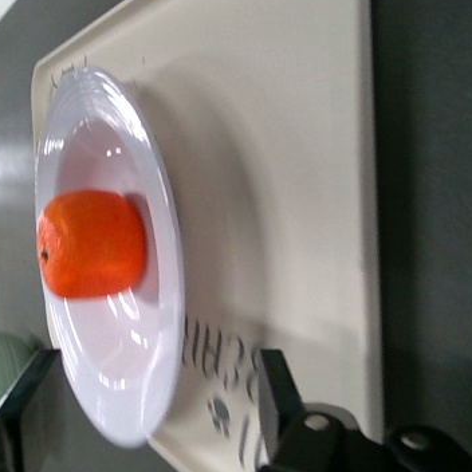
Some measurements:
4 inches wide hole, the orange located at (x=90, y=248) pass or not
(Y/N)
Y

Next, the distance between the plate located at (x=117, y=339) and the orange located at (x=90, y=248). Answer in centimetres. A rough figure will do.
~9 centimetres

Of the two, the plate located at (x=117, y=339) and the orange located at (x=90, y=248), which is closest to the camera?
the orange

